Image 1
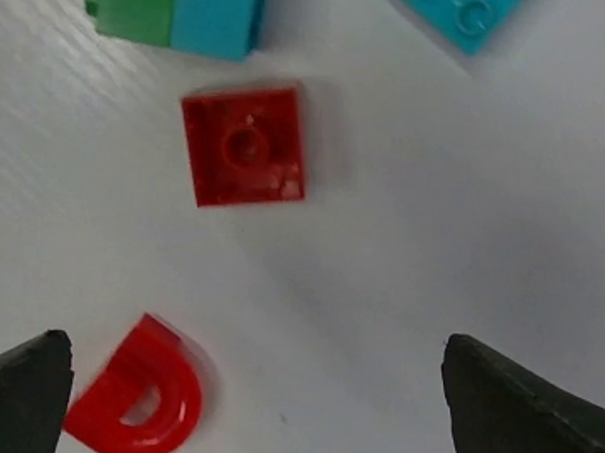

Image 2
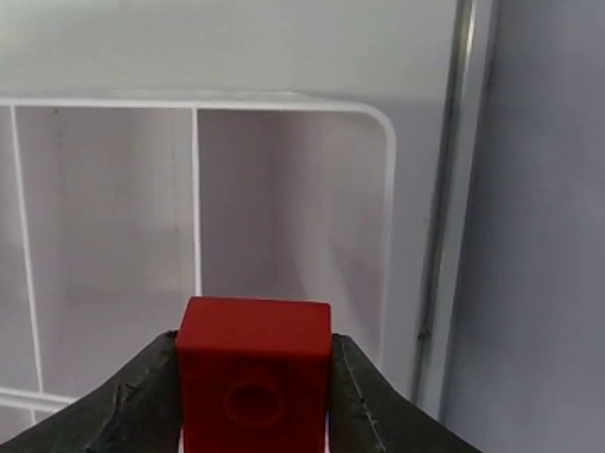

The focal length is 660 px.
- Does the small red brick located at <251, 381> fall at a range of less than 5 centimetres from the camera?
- No.
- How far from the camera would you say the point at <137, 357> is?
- ~12.3 centimetres.
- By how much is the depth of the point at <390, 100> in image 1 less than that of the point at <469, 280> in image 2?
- 16.3 centimetres.
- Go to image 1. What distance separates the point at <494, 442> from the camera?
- ~11.3 centimetres.
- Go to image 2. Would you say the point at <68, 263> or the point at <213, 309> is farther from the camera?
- The point at <68, 263>.
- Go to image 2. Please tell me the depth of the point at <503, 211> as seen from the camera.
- ~33.4 centimetres.
